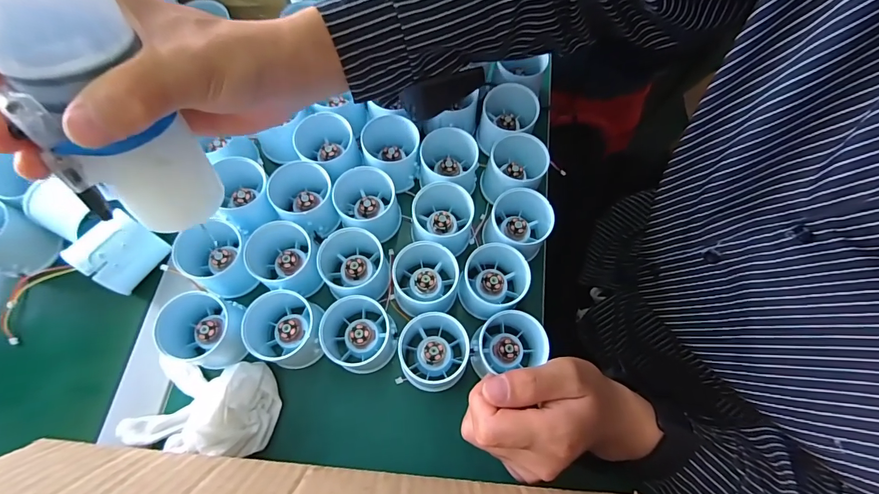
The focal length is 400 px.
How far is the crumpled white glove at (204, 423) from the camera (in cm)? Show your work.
Opposite edges: (120, 421), (273, 431)
True size ≈ 11.5 cm
Size in the image = √((273 - 120)² + (431 - 421)²) = 153 px
Distance from the camera = focal length × true size / size in the image = 400 × 11.5 / 153 = 30.1 cm
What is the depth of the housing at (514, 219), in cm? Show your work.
Opposite edges: (534, 189), (511, 246)
True size ≈ 5.4 cm
Size in the image = √((534 - 511)² + (246 - 189)²) = 61 px
Distance from the camera = focal length × true size / size in the image = 400 × 5.4 / 61 = 35.4 cm
